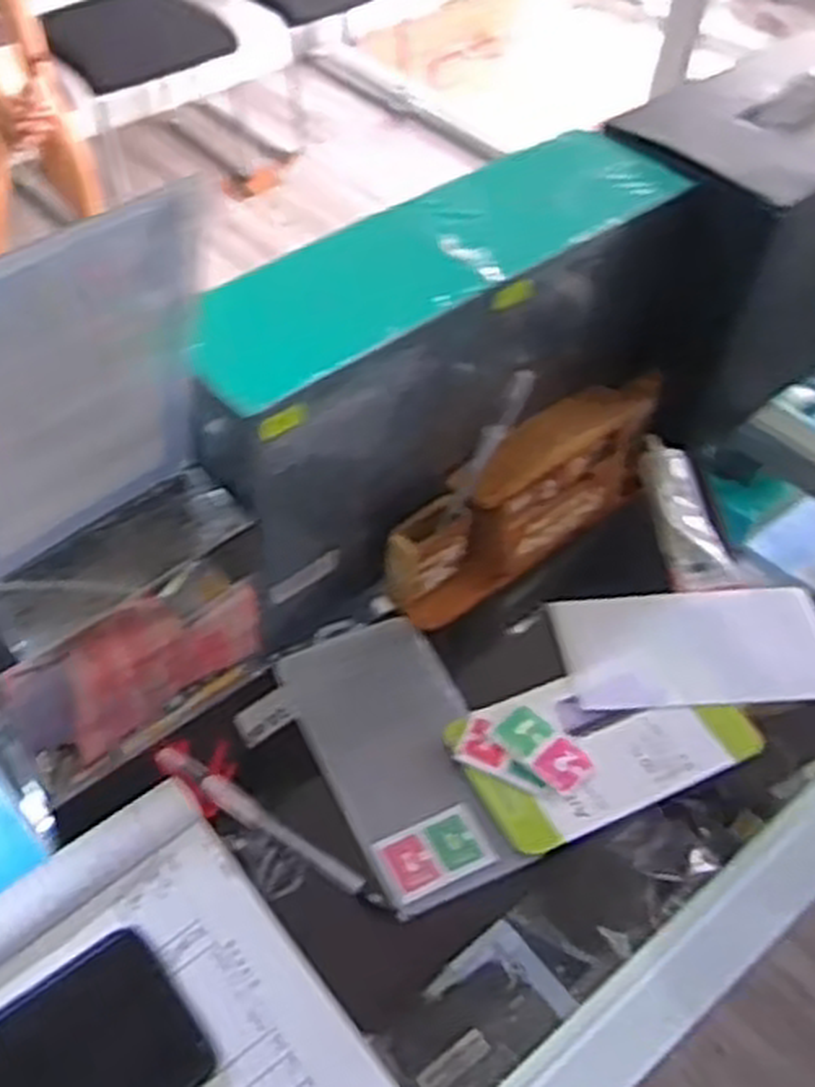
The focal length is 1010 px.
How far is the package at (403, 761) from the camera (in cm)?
56.8
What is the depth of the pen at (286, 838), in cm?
53.3
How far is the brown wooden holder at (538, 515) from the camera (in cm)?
64.2
